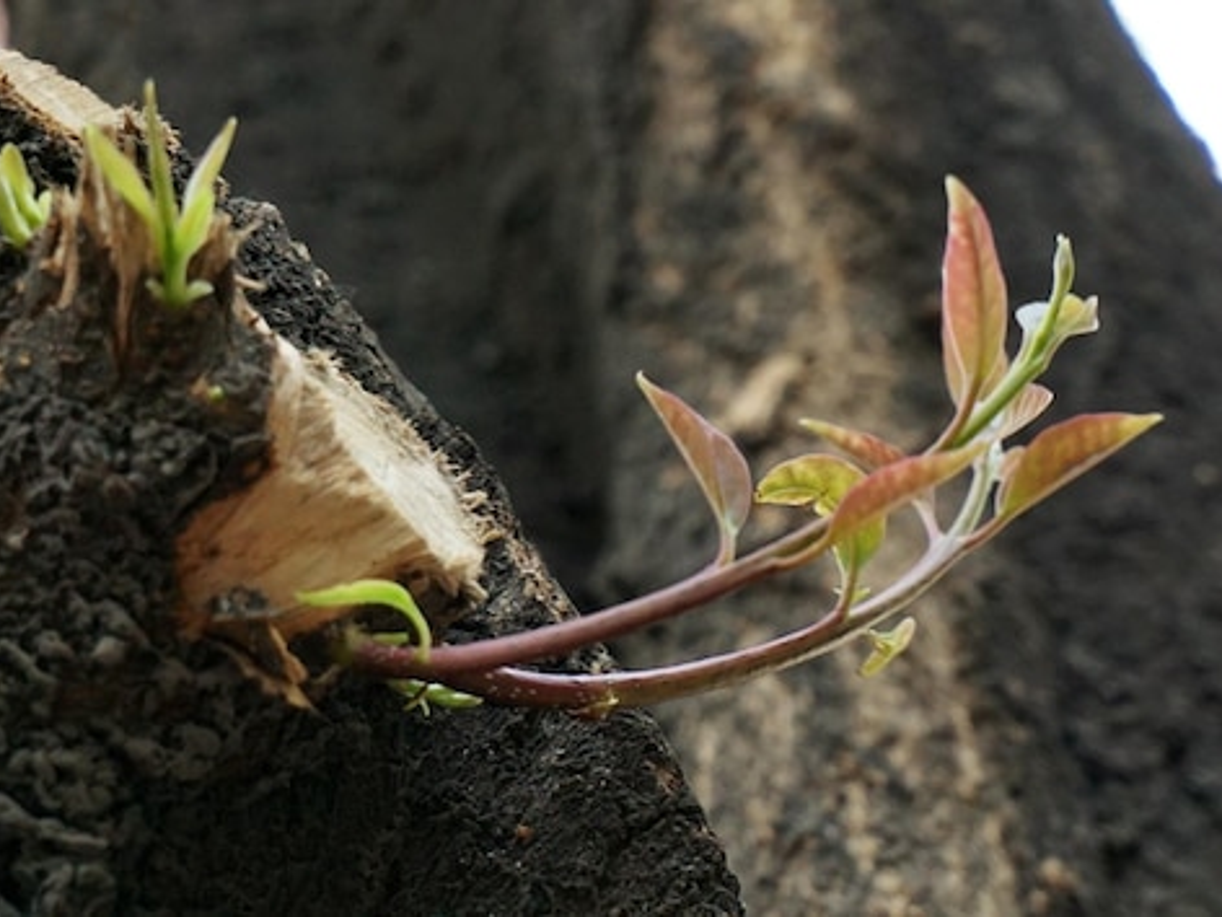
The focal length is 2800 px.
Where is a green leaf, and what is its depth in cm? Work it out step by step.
Position in the image: (972, 301)
Edge pixels: (961, 182), (966, 413)
Size in pixels = √((966 - 961)² + (413 - 182)²) = 231 px
Real size ≈ 3.2 cm
Depth = focal length × real size / size in pixels = 2800 × 3.2 / 231 = 38.8 cm
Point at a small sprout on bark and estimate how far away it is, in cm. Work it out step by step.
Position in the image: (832, 498)
Edge pixels: (412, 700), (1096, 327)
Size in pixels = √((1096 - 412)² + (700 - 327)²) = 779 px
Real size ≈ 10.8 cm
Depth = focal length × real size / size in pixels = 2800 × 10.8 / 779 = 38.8 cm
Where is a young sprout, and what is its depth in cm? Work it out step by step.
Position in the image: (161, 200)
Edge pixels: (143, 86), (192, 301)
Size in pixels = √((192 - 143)² + (301 - 86)²) = 221 px
Real size ≈ 2.8 cm
Depth = focal length × real size / size in pixels = 2800 × 2.8 / 221 = 35.5 cm
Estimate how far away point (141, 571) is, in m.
0.366
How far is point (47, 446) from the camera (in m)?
0.365
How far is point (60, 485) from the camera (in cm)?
36.4
